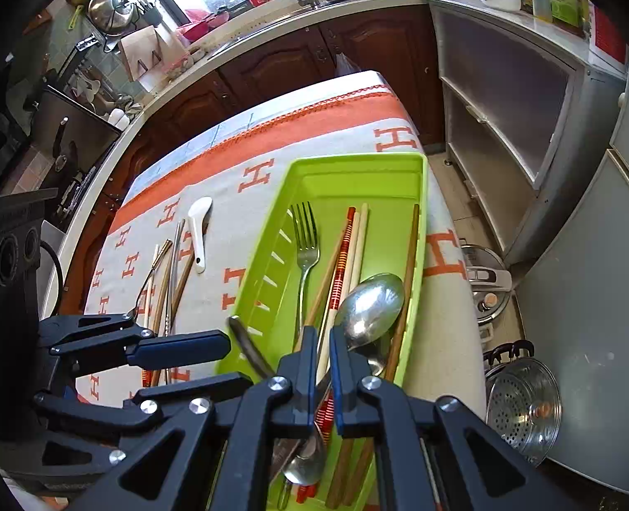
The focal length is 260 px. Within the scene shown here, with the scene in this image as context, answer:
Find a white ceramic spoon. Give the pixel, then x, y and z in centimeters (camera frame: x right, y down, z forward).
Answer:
[198,226], at (-14.1, -3.6, 28.4)

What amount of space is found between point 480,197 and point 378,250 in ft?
2.496

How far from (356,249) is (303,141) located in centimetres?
18.4

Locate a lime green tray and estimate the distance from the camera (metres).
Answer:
(361, 168), 0.200 metres

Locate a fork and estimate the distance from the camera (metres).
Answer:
(306, 246), 0.215 metres

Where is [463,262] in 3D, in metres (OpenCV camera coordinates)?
(0.115, 0.004, 0.172)

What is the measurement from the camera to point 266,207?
0.268 m

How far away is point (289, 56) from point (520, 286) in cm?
101.7

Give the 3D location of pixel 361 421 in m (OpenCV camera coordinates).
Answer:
(0.014, 0.050, 0.064)

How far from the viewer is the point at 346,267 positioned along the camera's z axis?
0.190 m

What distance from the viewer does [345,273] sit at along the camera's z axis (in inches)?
7.39

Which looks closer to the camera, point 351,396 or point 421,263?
point 351,396

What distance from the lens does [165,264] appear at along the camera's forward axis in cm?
30.0

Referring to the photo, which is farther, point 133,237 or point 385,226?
point 133,237

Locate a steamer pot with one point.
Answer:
[523,408]

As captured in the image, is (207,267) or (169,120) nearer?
(207,267)

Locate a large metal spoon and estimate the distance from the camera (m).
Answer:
(372, 305), 0.158 m

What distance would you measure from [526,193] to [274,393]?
0.655m

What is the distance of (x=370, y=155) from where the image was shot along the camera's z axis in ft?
0.615

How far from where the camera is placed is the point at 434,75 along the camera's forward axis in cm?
67.9

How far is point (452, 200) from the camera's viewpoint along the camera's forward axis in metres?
0.871

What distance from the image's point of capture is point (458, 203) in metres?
0.853
